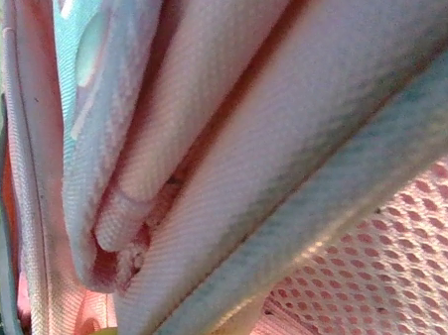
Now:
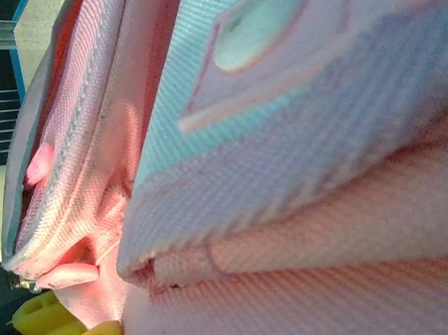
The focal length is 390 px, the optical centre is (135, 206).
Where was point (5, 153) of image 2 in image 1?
out of view
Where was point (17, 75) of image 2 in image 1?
out of view
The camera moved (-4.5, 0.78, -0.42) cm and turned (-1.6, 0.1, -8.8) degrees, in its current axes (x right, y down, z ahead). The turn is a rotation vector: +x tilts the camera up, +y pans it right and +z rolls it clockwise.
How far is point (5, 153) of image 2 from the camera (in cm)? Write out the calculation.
Match in image 1: out of view, so can't triangulate
Depth by eye ≈ 71.4 cm
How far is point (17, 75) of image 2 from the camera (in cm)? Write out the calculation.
Match in image 1: out of view, so can't triangulate
Depth by eye ≈ 71.1 cm
